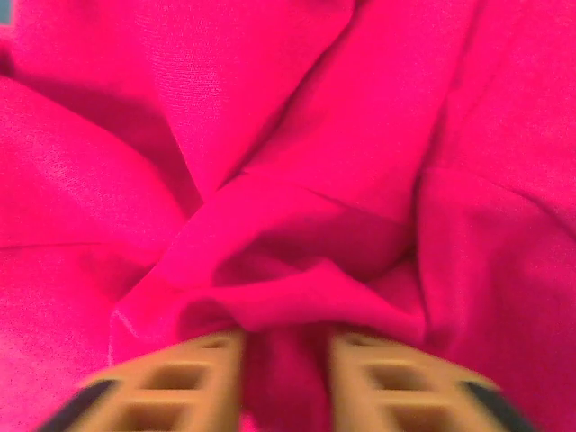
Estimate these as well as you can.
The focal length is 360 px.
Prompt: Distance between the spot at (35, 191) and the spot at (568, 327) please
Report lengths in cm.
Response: 14.5

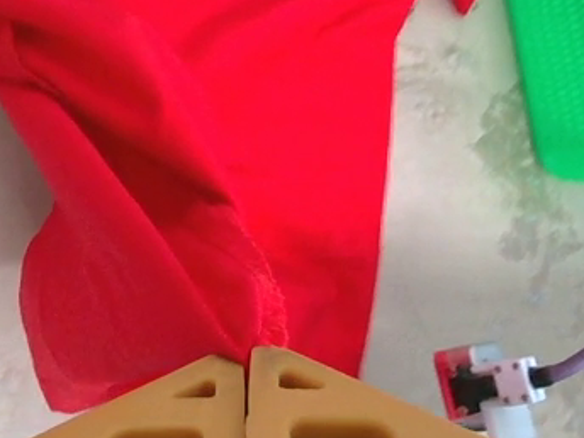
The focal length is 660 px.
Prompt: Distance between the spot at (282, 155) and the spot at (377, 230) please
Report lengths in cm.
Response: 9.4

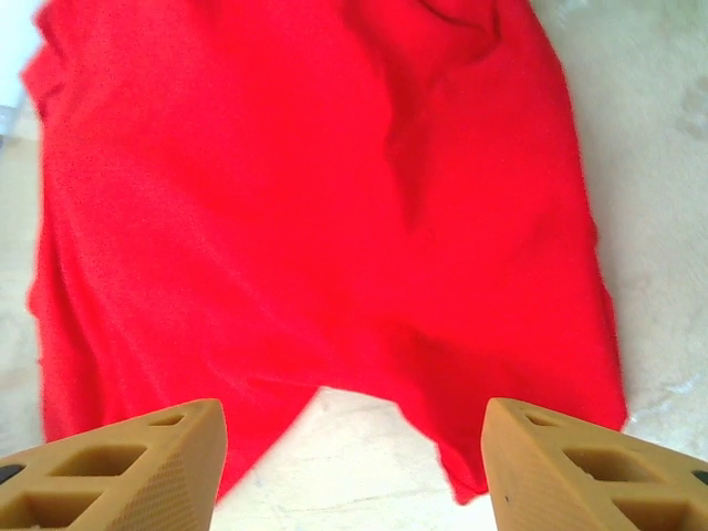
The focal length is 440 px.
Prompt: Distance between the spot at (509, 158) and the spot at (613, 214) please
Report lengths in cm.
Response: 4.7

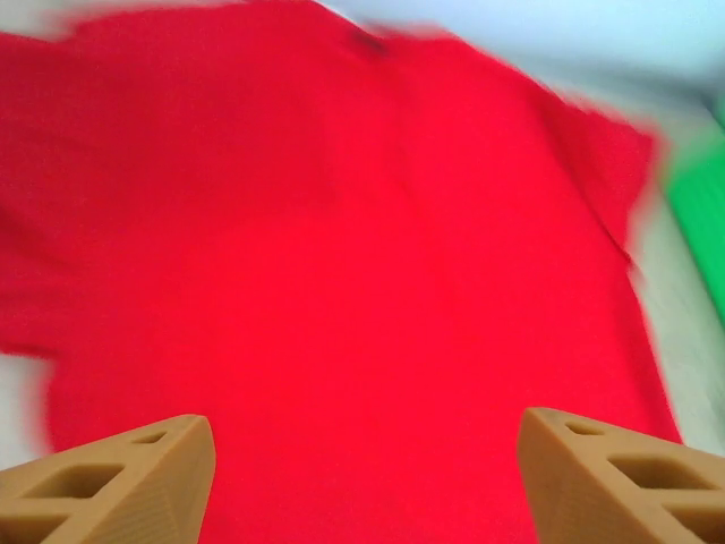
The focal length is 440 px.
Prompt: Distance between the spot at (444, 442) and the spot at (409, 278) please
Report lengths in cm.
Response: 11.7

